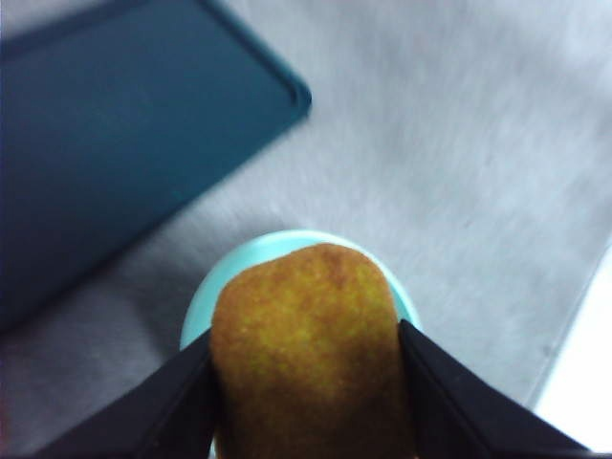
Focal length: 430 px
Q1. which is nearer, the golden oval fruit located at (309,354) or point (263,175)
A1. Comparing the golden oval fruit located at (309,354) and point (263,175), the smaller distance from the camera belongs to the golden oval fruit located at (309,354).

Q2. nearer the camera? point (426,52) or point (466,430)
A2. Point (426,52) and point (466,430) differ in depth, and the closer of them is point (466,430).

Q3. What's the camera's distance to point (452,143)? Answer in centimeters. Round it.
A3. The range from the camera to point (452,143) is 38 centimeters.

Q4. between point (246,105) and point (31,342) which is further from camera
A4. Measured from the camera, the farther of point (246,105) and point (31,342) is point (246,105).

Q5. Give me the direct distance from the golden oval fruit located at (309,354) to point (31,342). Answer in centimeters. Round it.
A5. The direct distance between the golden oval fruit located at (309,354) and point (31,342) works out to 20 centimeters.

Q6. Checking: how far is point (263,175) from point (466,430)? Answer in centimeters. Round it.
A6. The distance separating point (263,175) and point (466,430) is roughly 25 centimeters.

